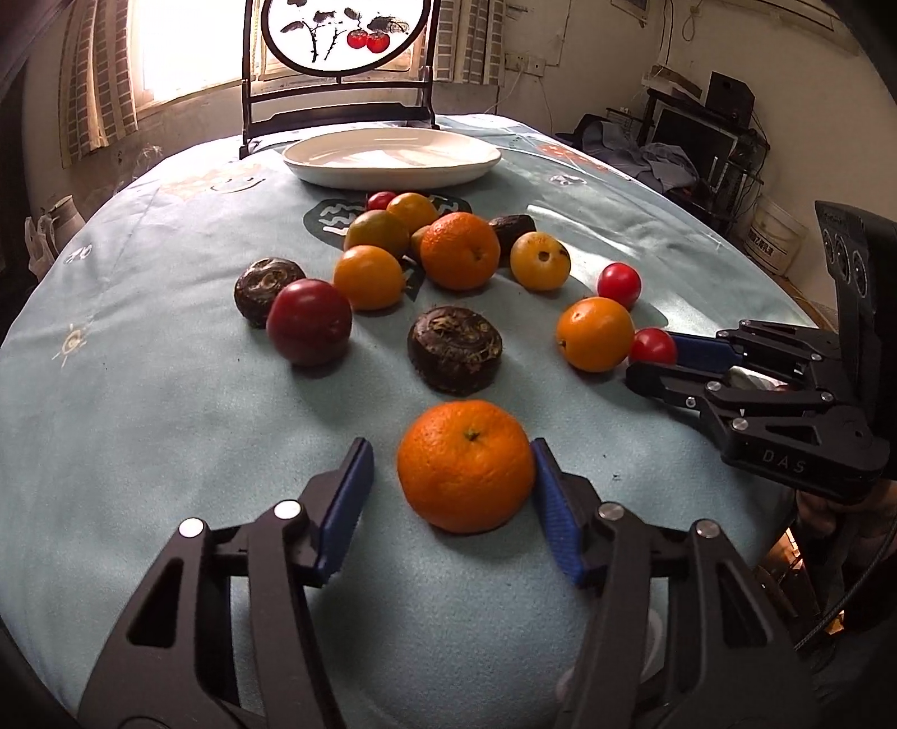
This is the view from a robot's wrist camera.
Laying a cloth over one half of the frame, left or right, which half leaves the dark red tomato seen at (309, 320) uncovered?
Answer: Right
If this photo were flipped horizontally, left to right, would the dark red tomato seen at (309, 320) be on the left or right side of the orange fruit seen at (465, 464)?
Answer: Right
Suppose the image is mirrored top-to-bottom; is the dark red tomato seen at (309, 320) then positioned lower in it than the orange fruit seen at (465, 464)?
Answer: Yes
